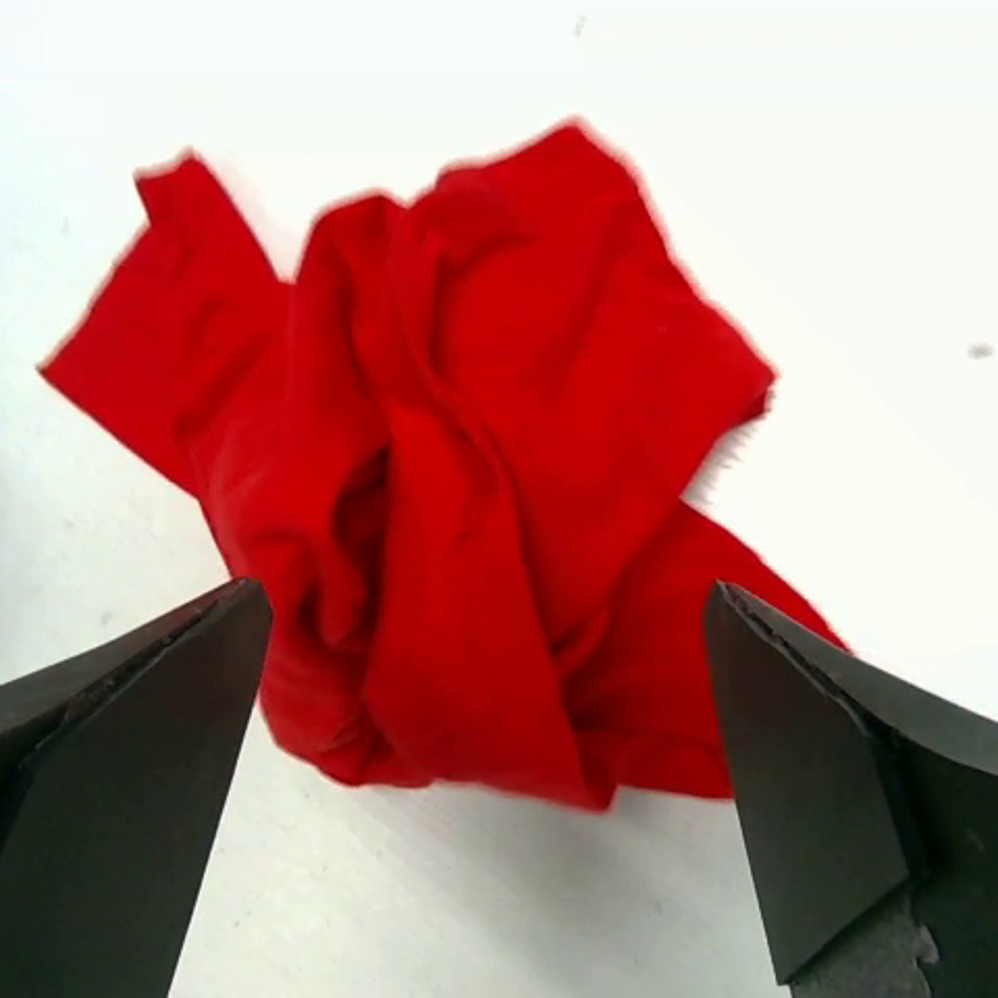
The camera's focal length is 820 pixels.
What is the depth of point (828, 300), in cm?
30.2
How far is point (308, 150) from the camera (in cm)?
36.2
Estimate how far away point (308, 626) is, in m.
0.22
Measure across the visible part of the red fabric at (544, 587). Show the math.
Real size ≈ 23.2 cm
Opposite edges: (315, 225), (673, 791)
Apparent size = sqrt((673 - 315)^2 + (791 - 225)^2) = 670 px
